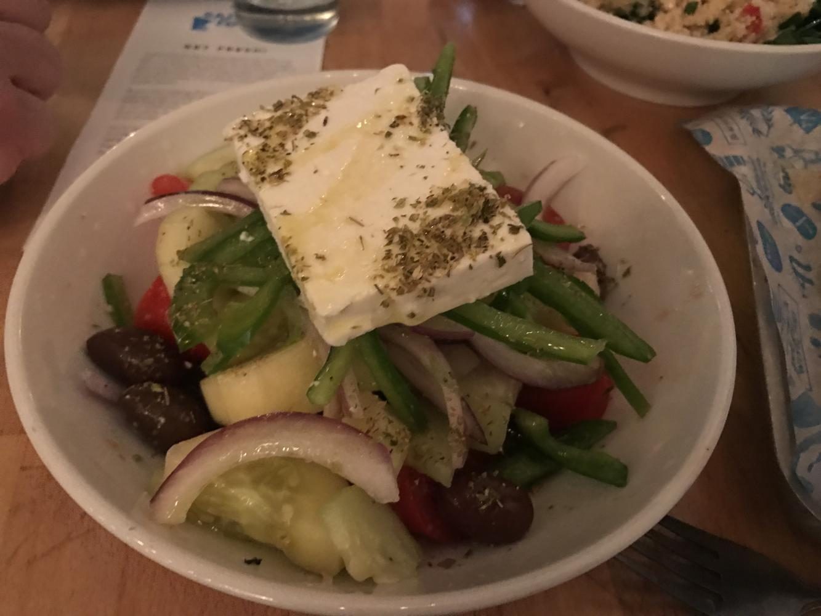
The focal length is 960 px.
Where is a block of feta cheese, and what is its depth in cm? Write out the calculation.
Position in the image: (376, 206)
Endpoints: (255, 112), (487, 294)
Span in the image = sqrt((487 - 255)^2 + (294 - 112)^2) = 295 px
Actual span ≈ 8.2 cm
Depth = focal length * actual span / span in the image = 960 * 8.2 / 295 = 26.7 cm
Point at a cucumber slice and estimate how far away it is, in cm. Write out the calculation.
Position in the image: (276, 509)
Endpoints: (206, 487), (326, 525)
Span in the image = sqrt((326 - 206)^2 + (525 - 487)^2) = 126 px
Actual span ≈ 3.3 cm
Depth = focal length * actual span / span in the image = 960 * 3.3 / 126 = 25.1 cm
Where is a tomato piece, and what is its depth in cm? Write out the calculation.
Position in the image: (568, 401)
Endpoints: (517, 406), (609, 398)
Span in the image = sqrt((609 - 517)^2 + (406 - 398)^2) = 92 px
Actual span ≈ 2.8 cm
Depth = focal length * actual span / span in the image = 960 * 2.8 / 92 = 29.2 cm
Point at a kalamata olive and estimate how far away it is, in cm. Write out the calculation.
Position in the image: (136, 356)
Endpoints: (85, 342), (187, 369)
Span in the image = sqrt((187 - 85)^2 + (369 - 342)^2) = 106 px
Actual span ≈ 3.1 cm
Depth = focal length * actual span / span in the image = 960 * 3.1 / 106 = 28.1 cm
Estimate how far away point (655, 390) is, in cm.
28.7
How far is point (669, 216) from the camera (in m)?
0.30
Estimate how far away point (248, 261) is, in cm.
29.3
